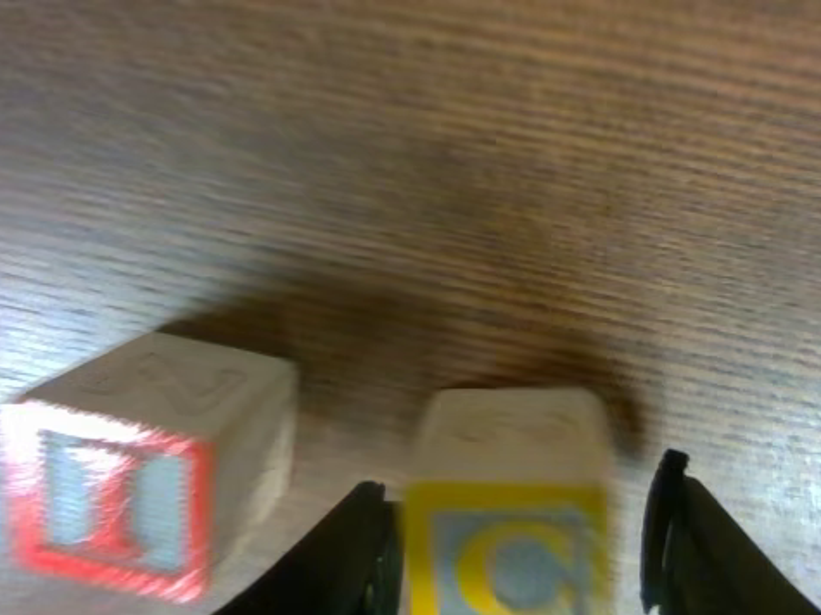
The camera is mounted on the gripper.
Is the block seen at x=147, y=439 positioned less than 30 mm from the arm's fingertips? No
